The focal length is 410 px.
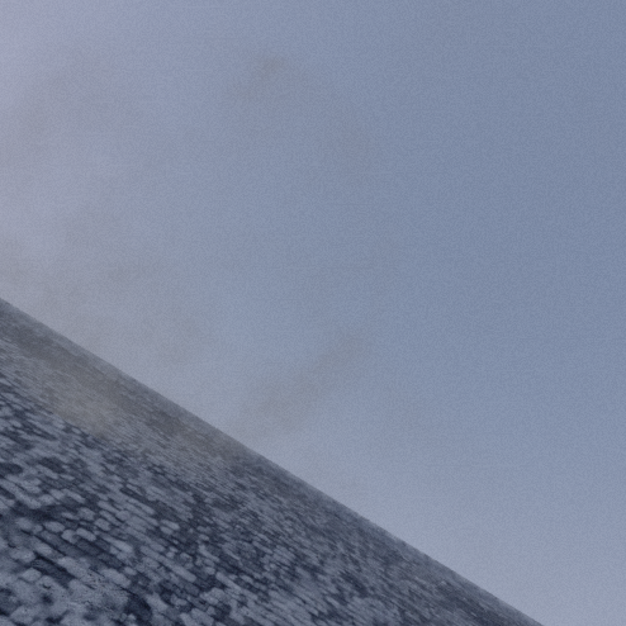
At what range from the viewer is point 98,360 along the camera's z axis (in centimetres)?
989

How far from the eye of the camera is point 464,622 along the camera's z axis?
7.43m

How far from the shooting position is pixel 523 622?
28.9 feet

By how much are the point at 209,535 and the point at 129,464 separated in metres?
1.88

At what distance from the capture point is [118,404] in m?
8.65

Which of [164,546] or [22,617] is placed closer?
[22,617]

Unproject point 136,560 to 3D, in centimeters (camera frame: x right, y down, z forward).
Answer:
(-216, 305, 466)

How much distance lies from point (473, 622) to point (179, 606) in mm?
6401

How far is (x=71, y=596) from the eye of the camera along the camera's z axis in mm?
3787

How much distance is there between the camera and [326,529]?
817 centimetres

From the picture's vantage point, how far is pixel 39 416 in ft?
21.6

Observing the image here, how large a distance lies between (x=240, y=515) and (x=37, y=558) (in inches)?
137

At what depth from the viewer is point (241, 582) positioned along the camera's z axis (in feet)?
17.3

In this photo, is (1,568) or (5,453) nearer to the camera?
(1,568)

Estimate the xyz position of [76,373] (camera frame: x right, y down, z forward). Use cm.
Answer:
(-542, 144, 908)

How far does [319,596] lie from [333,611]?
29cm

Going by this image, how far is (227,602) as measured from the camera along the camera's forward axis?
15.7 ft

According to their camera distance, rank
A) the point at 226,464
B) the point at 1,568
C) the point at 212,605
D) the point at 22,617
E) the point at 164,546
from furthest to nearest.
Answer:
the point at 226,464, the point at 164,546, the point at 212,605, the point at 1,568, the point at 22,617

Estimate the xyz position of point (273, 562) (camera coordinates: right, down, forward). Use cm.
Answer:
(-64, 398, 609)

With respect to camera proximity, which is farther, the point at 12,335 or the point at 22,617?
the point at 12,335

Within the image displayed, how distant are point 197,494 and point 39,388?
3682mm

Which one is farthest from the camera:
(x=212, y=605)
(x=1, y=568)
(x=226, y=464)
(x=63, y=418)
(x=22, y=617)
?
(x=226, y=464)

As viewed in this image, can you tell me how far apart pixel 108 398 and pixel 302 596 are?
5.77 metres
